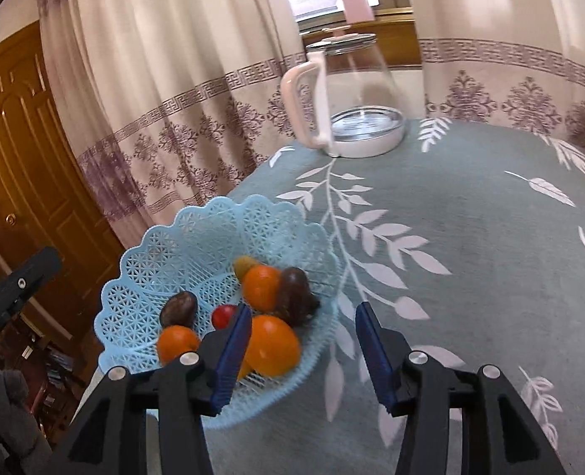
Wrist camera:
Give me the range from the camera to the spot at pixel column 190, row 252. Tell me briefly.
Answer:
Looks like 267 millimetres.
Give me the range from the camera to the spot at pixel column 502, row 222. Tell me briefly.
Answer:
Looks like 204 millimetres.
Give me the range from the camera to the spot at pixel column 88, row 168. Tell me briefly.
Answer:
Looks like 1060 millimetres.
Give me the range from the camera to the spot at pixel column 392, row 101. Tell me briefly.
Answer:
Looks like 360 millimetres.
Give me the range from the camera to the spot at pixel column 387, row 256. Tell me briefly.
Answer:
Looks like 227 millimetres.
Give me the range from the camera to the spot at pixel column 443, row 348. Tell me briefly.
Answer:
Looks like 150 millimetres.
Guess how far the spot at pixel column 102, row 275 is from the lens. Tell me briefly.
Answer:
About 1422 millimetres.
